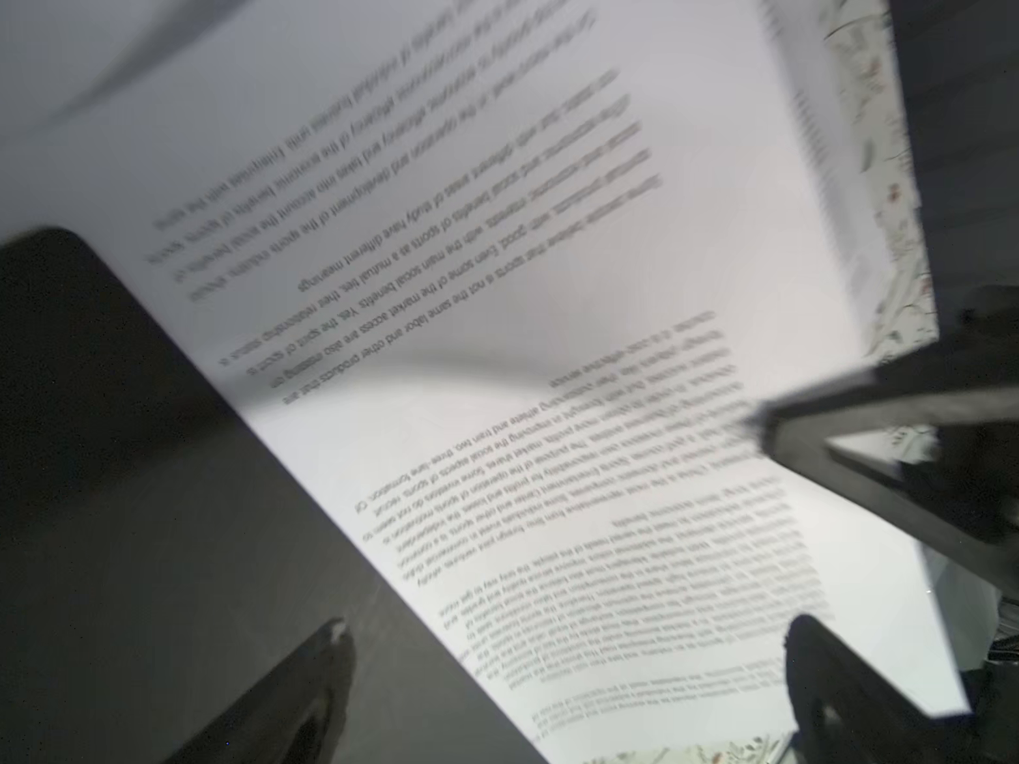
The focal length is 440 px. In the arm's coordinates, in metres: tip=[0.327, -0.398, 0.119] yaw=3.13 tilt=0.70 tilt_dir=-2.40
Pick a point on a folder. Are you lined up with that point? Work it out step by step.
Folder: at (114, 509)
Where the gripper would land if lowered straight down: (443, 531)
Gap right in the picture ~ -0.093 m
Gap up in the picture ~ 0.019 m
Picture right, in the arm's axes = (cos(yaw), sin(yaw)) = (cos(3.13), sin(3.13)) = (-1.000, 0.012)
Picture up, in the arm's axes = (-sin(yaw), cos(yaw)) = (-0.012, -1.000)
Move = gap right * picture right + gap up * picture up = -0.093 * (-1.000, 0.012) + 0.019 * (-0.012, -1.000) = (0.093, -0.020) m
Target = tip + move = (0.327, -0.398) + (0.093, -0.020) = (0.420, -0.418) m
Distance to move = sqrt(0.093**2 + (-0.020)**2) = 0.095 m
Lined up (within 0.02 m)? 0.095 >= 0.02, so no
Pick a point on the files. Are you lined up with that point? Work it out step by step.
Files: at (551, 306)
Where the gripper would land if lowered straight down: (443, 531)
Gap right in the picture ~ 0.019 m
Gap up in the picture ~ 0.075 m
Picture right, in the arm's axes = (cos(yaw), sin(yaw)) = (cos(3.13), sin(3.13)) = (-1.000, 0.012)
Picture up, in the arm's axes = (-sin(yaw), cos(yaw)) = (-0.012, -1.000)
Move = gap right * picture right + gap up * picture up = 0.019 * (-1.000, 0.012) + 0.075 * (-0.012, -1.000) = (-0.020, -0.075) m
Target = tip + move = (0.327, -0.398) + (-0.020, -0.075) = (0.307, -0.473) m
Distance to move = sqrt((-0.020)**2 + (-0.075)**2) = 0.078 m
Lined up (within 0.02 m)? 0.078 >= 0.02, so no
